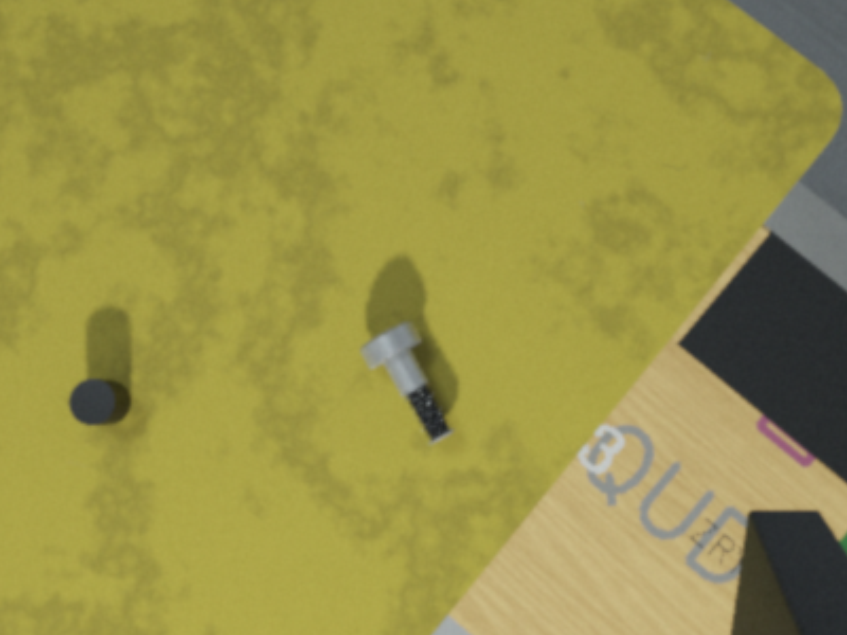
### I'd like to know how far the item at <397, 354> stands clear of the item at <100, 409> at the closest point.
7.8cm

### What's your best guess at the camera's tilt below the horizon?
85°

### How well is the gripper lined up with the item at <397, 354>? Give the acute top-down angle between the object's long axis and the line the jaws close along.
61°

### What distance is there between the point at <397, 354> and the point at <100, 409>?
9.4cm

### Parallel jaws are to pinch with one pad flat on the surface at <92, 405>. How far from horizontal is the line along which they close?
90°

